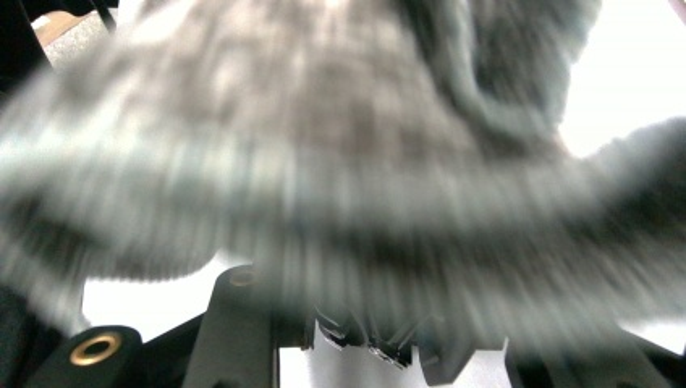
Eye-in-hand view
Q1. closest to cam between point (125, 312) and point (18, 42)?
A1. Point (125, 312)

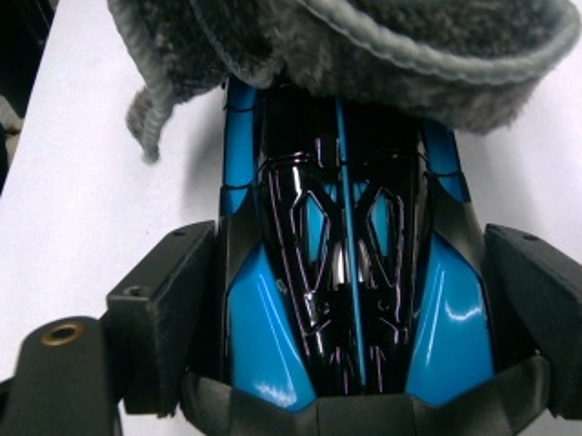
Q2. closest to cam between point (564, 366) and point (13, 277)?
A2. Point (564, 366)

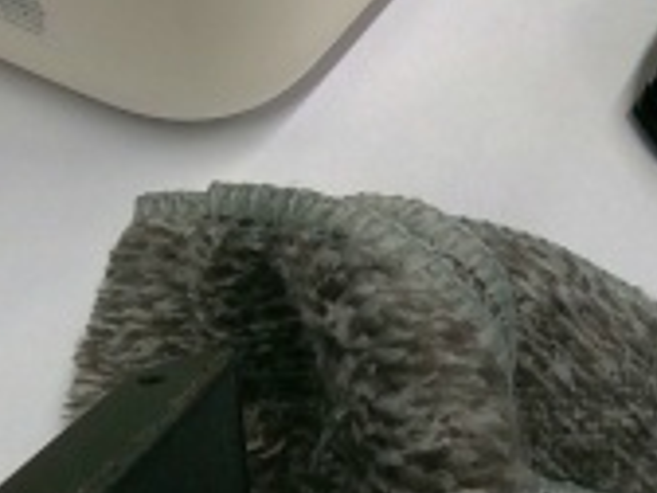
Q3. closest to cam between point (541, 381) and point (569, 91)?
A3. Point (541, 381)

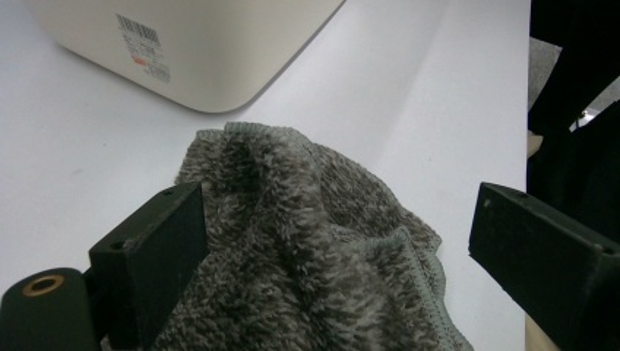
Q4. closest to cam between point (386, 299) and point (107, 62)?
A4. Point (386, 299)

